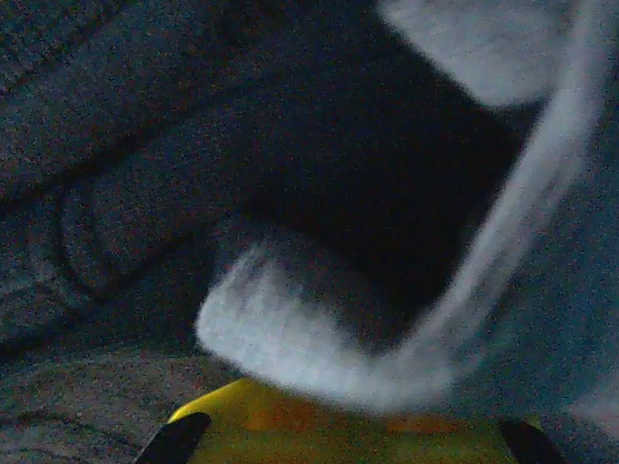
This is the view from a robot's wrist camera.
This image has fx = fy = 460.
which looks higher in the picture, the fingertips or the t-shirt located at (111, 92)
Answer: the t-shirt located at (111, 92)
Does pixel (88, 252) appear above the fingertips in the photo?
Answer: yes
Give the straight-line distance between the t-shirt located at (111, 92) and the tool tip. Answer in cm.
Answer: about 6.7cm
